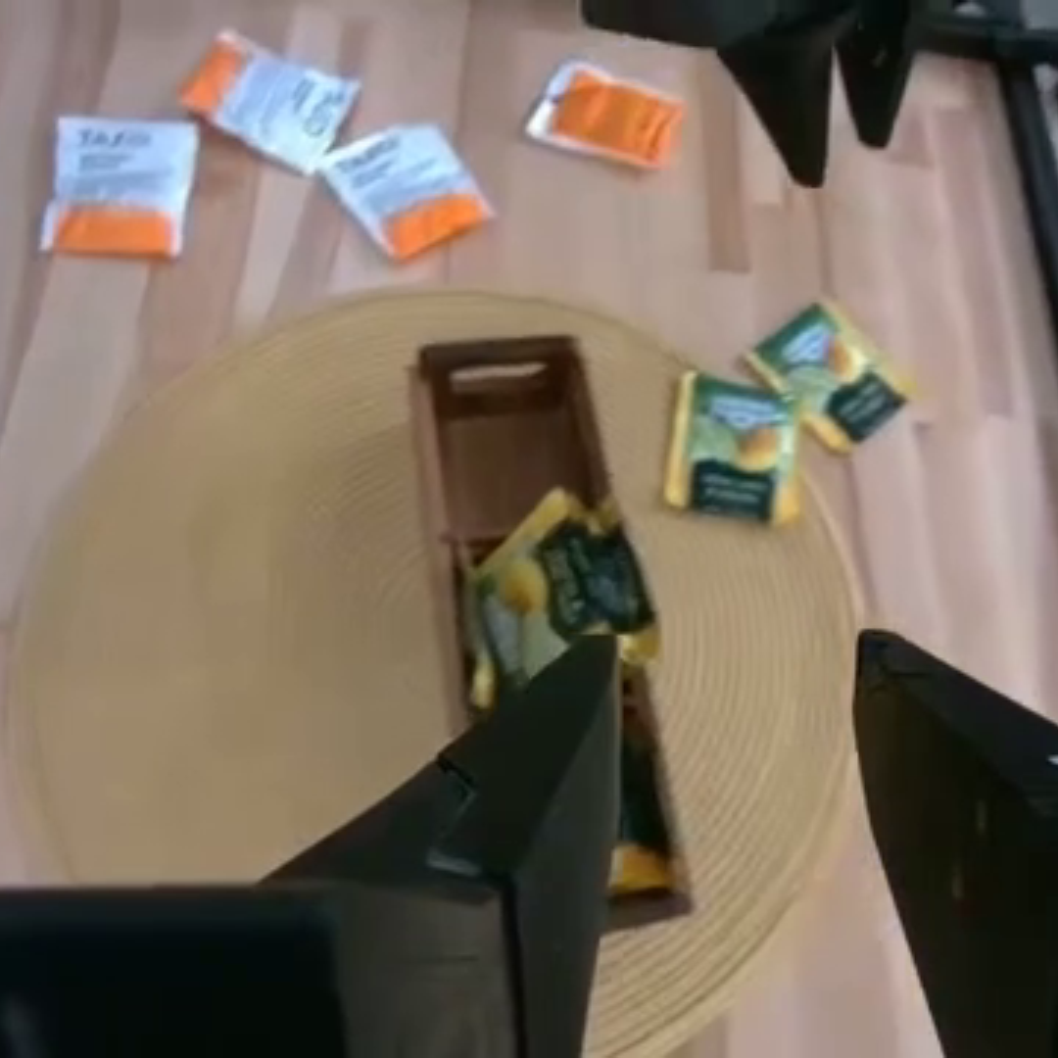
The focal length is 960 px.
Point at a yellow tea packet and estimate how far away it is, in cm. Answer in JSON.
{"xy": [733, 436], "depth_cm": 48.5}
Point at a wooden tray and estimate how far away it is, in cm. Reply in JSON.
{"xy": [504, 421], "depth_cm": 45.9}
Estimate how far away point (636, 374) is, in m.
0.496
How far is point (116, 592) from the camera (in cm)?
40.4
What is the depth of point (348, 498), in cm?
44.0
